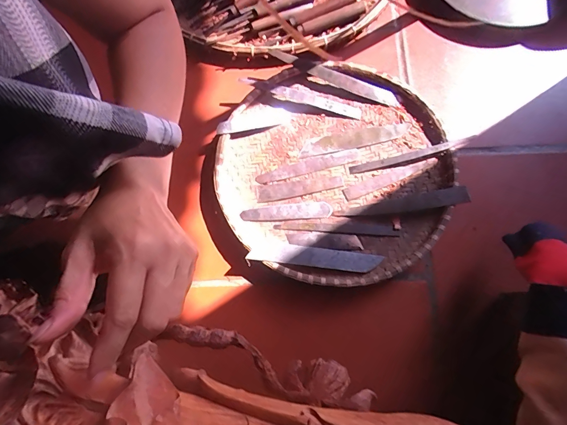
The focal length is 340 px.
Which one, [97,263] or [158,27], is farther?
[158,27]

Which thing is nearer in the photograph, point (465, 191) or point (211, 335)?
point (211, 335)

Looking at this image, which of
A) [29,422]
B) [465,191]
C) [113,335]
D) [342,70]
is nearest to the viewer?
[113,335]

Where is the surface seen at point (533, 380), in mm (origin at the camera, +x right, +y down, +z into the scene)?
(232, 156, 317)

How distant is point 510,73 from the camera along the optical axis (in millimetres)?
637

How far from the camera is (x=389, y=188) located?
503 mm

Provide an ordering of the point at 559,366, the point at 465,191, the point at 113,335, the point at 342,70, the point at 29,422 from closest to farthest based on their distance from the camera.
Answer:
the point at 113,335 → the point at 29,422 → the point at 559,366 → the point at 465,191 → the point at 342,70

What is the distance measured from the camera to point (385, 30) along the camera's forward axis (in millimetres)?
567

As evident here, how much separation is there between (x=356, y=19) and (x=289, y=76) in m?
0.140

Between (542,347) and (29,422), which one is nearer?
(29,422)

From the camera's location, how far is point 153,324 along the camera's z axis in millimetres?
211

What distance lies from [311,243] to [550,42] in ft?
1.443

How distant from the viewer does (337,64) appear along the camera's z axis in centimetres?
52.0

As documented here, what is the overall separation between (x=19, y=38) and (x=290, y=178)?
0.380 metres

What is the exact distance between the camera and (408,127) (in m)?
0.523

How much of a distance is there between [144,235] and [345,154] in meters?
0.364

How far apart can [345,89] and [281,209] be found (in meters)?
0.212

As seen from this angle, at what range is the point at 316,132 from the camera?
0.529 metres

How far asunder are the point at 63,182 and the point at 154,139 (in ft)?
0.221

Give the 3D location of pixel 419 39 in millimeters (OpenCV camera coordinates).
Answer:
(215, -274, 542)

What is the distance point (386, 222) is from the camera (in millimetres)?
491

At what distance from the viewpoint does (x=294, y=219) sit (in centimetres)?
49.6

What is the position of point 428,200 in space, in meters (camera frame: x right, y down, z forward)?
(0.206, -0.017, 0.489)
